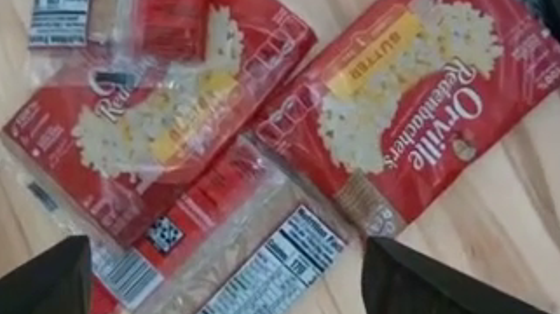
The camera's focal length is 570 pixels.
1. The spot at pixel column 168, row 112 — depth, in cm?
approximately 31.4 cm
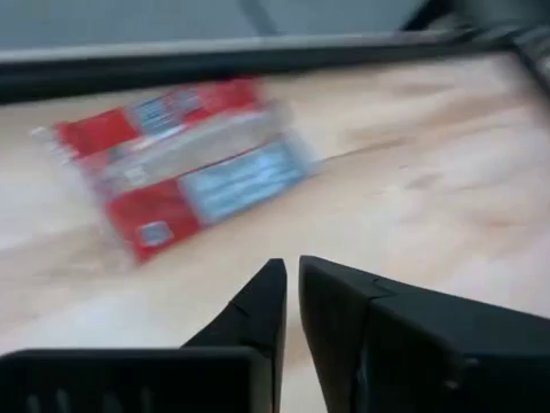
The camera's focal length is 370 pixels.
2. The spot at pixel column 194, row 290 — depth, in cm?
approximately 24.9 cm
